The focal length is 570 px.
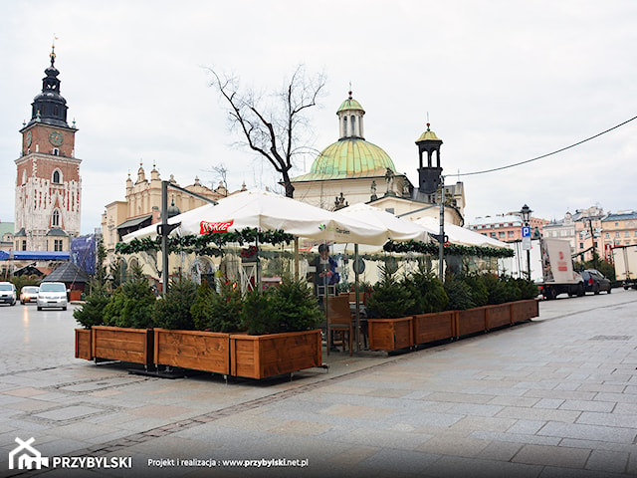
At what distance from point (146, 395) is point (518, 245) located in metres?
28.6

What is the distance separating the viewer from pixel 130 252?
11.5 meters

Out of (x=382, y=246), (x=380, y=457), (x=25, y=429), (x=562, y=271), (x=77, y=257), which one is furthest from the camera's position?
(x=77, y=257)

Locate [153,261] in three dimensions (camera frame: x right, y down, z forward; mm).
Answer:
(-3234, 440, 11242)

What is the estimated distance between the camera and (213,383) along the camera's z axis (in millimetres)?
8344

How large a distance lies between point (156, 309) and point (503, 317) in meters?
10.1

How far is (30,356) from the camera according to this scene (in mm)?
11875

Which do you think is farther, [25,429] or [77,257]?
[77,257]

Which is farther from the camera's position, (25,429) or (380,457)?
(25,429)

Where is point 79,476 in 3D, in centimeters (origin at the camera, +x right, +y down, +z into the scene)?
(-183, 181, 437)

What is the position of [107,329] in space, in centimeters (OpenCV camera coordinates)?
(-371, 159, 1010)

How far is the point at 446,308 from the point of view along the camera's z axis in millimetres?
13031

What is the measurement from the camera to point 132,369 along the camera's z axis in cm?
951

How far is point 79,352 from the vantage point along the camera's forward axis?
10742 millimetres

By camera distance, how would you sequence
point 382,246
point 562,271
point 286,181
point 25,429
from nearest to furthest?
point 25,429, point 382,246, point 286,181, point 562,271

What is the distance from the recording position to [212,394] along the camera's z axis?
24.6ft

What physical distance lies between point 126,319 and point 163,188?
238cm

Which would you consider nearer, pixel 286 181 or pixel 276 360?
pixel 276 360

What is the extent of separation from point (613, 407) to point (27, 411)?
6.48 m

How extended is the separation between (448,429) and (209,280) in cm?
560

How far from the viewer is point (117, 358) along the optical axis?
995 cm

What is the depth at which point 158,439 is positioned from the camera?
17.5 feet

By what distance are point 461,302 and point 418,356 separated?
299cm
